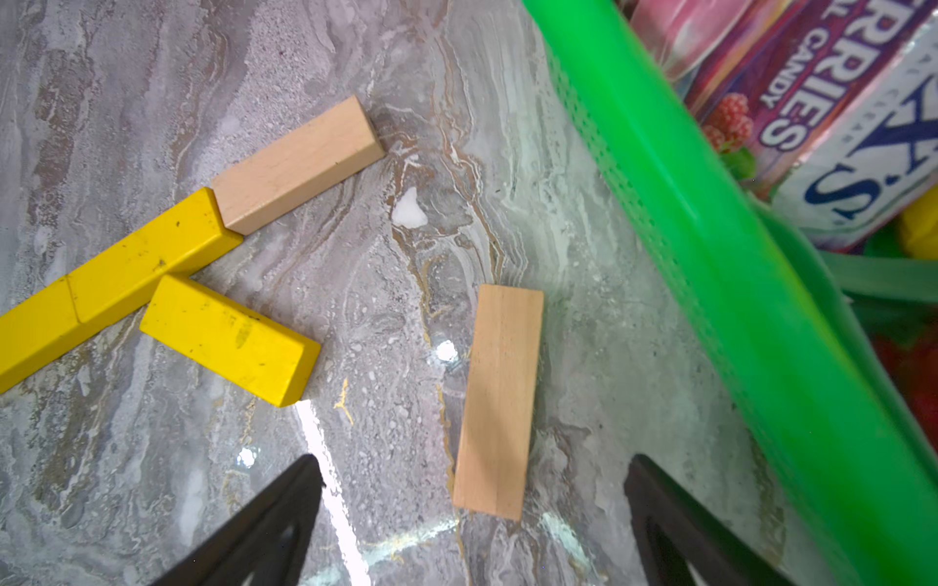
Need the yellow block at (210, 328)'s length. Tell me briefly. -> Looks like 9.2cm.
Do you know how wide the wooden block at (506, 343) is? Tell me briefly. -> Something like 2.8cm.
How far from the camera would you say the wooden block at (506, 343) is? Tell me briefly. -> Somewhere near 14.4cm.
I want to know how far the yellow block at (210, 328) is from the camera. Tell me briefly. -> Roughly 16.4cm.
